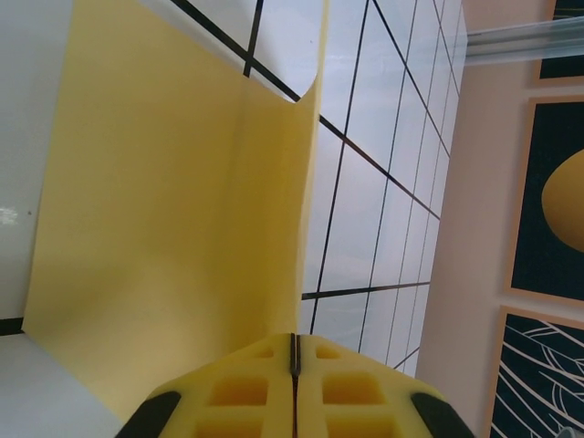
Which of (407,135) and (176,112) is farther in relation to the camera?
(407,135)

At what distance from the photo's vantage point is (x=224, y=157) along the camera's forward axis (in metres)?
0.138

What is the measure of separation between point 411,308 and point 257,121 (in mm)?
388

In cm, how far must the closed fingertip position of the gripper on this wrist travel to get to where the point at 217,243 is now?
6.1

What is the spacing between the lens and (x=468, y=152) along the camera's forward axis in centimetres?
63.1

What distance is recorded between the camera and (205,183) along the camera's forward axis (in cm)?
13.2

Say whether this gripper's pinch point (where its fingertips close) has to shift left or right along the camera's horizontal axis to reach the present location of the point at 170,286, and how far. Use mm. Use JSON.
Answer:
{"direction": "left", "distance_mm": 42}

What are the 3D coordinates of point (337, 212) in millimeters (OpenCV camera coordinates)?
(30, -6, 234)

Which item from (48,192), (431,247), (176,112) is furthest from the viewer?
(431,247)

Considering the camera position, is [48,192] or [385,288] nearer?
[48,192]

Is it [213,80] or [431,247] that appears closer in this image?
[213,80]

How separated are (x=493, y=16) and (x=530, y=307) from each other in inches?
18.43

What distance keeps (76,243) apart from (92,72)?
0.148 ft

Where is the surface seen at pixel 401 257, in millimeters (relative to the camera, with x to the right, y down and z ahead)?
(121, 40, 391)

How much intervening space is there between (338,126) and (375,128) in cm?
6.6

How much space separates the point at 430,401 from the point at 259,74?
134 millimetres

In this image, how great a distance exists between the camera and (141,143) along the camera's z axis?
0.108m

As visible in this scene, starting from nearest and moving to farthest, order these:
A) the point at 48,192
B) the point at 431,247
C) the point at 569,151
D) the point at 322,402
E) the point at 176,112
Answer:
the point at 322,402
the point at 48,192
the point at 176,112
the point at 431,247
the point at 569,151

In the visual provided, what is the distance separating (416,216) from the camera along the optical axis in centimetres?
42.5

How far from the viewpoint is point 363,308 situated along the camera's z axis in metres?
0.304

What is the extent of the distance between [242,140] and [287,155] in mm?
33

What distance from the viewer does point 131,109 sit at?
0.104 m

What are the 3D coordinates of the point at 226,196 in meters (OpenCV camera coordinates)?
(-0.025, -0.010, 0.142)

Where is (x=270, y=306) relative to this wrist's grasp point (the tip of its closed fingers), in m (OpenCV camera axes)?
(-0.011, 0.007, 0.083)

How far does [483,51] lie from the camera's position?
631mm

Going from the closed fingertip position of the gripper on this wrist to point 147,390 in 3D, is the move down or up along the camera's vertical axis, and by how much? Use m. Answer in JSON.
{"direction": "down", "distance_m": 0.023}

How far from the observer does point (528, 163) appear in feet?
1.932
